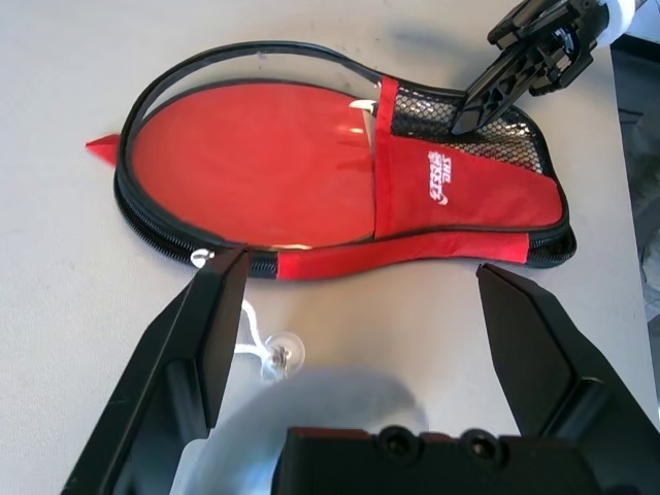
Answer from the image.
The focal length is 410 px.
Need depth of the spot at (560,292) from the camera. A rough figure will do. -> 0.26 m.
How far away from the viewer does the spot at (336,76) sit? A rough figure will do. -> It's roughly 0.32 m from the lens.
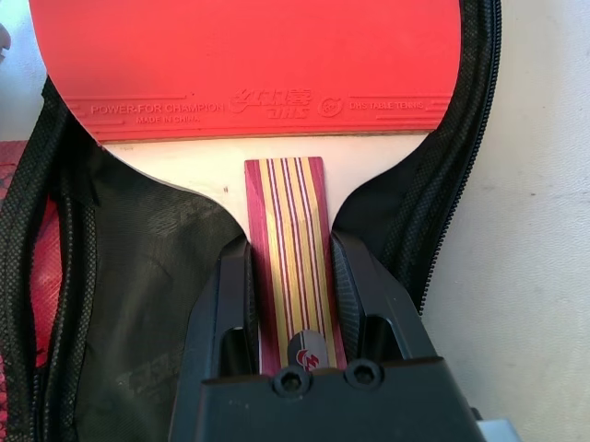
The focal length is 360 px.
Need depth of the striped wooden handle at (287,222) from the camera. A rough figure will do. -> 0.11 m.
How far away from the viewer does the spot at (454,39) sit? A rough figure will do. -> It's roughly 0.12 m from the lens.
